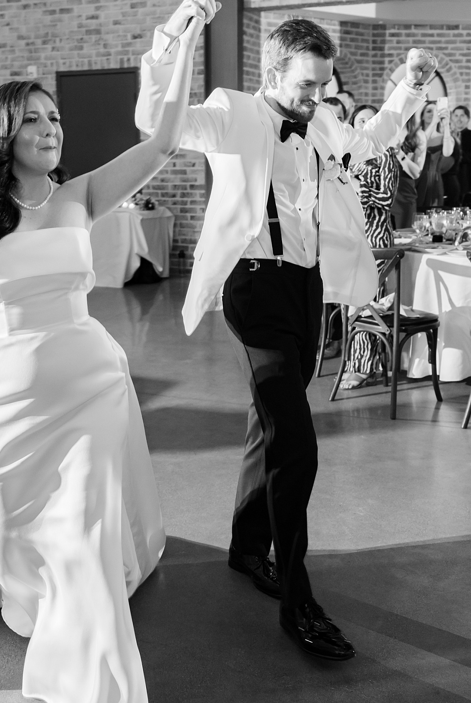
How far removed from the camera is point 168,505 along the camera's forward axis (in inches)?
136

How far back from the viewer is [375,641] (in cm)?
252

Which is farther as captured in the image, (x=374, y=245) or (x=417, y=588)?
(x=374, y=245)

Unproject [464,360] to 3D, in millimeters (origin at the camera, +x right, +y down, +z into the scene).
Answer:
(1405, 52, 5184)

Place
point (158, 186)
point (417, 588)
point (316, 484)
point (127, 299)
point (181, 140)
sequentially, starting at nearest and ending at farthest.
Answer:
1. point (181, 140)
2. point (417, 588)
3. point (316, 484)
4. point (127, 299)
5. point (158, 186)

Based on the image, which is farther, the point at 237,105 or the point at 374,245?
the point at 374,245

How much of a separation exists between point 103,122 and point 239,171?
7864mm

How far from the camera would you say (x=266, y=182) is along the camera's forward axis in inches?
93.7

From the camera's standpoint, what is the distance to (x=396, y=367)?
4.58m

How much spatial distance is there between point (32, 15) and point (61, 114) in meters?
1.28

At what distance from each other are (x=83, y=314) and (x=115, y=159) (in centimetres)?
41

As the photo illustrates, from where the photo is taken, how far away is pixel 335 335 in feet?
20.0

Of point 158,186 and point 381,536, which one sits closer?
point 381,536

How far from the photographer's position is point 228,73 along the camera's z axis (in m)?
8.94

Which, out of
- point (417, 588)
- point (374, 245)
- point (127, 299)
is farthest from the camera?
point (127, 299)

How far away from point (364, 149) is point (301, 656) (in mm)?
1674

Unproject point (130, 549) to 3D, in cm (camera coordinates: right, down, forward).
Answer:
(-34, 65, 275)

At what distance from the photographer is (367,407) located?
4806mm

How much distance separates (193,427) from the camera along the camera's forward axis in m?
4.45

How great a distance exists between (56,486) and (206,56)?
7.87 meters

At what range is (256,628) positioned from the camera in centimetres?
258

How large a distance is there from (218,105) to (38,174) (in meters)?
0.63

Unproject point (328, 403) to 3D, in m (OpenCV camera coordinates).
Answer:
(0.54, 0.30, 4.88)
